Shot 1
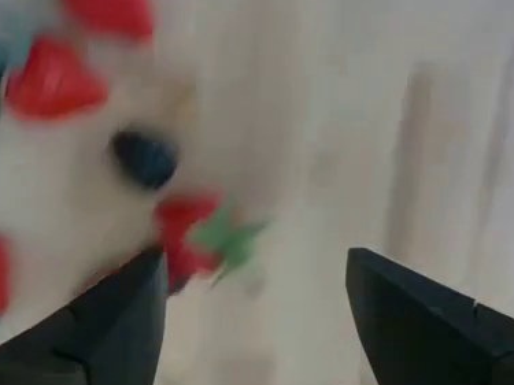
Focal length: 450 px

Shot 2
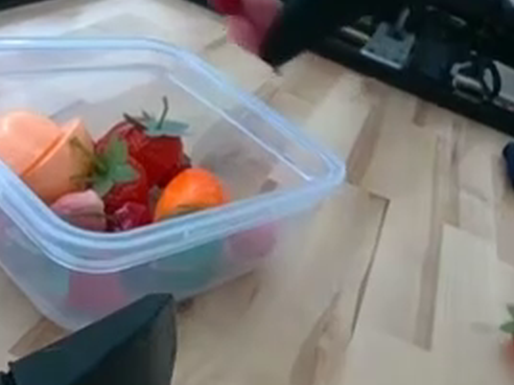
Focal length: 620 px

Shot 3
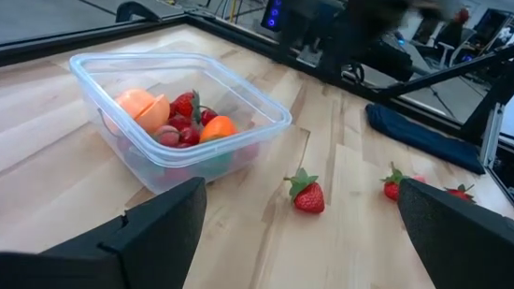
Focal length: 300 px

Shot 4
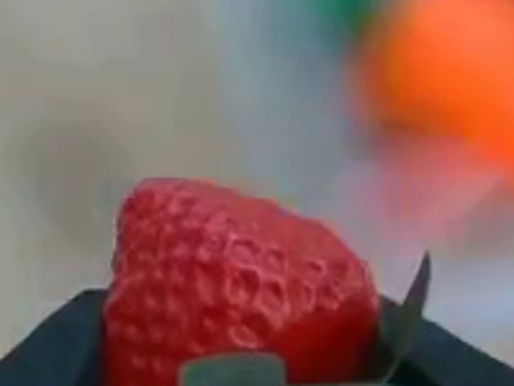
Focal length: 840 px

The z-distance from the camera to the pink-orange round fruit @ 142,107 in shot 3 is 12.2 inches.
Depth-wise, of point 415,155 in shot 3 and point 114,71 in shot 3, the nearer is point 114,71 in shot 3.
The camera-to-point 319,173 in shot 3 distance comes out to 15.2 inches.
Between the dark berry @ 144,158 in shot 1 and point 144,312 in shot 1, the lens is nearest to point 144,312 in shot 1.
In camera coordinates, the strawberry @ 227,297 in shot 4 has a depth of 3.6 inches.
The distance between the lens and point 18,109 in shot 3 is 12.6 inches.
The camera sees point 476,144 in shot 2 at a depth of 24.5 inches.
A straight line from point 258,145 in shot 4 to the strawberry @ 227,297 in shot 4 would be 5.5 inches long.
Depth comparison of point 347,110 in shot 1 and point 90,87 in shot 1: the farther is point 347,110 in shot 1.
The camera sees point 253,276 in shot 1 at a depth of 8.1 inches.
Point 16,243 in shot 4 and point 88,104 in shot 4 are 1.7 inches apart.
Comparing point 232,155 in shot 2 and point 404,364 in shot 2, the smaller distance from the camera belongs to point 404,364 in shot 2.
